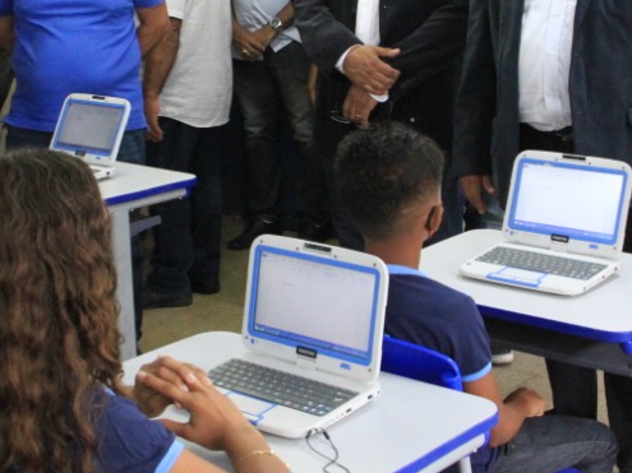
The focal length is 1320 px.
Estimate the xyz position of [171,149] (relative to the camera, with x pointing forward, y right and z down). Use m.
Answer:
(4.99, -0.55, -0.33)

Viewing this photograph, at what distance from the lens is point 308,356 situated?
2.12m

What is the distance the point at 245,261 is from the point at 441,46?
81.1 inches

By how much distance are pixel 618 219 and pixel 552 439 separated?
473mm

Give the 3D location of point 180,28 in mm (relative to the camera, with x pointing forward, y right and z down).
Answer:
(4875, -506, -779)

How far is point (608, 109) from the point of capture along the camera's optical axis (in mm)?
2969

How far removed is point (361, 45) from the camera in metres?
3.68

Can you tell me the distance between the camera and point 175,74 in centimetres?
491

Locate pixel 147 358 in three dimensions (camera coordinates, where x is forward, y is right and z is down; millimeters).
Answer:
(2134, -273, 198)

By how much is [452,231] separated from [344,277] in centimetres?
194

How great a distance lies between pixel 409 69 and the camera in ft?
12.0

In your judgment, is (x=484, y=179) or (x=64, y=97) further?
(x=64, y=97)

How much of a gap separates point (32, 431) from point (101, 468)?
0.33 feet

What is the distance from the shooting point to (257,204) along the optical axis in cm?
560

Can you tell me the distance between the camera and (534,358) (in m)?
4.42

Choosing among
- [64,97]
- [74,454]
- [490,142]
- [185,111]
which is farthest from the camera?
[185,111]

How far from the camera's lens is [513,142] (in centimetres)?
316

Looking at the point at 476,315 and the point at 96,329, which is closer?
the point at 96,329

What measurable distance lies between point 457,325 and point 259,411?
0.39m

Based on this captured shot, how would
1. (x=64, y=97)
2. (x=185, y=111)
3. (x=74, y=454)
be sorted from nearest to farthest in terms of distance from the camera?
(x=74, y=454) < (x=64, y=97) < (x=185, y=111)

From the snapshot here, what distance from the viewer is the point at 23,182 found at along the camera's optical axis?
1.62m

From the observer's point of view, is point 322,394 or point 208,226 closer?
point 322,394

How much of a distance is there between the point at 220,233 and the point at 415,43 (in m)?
1.65
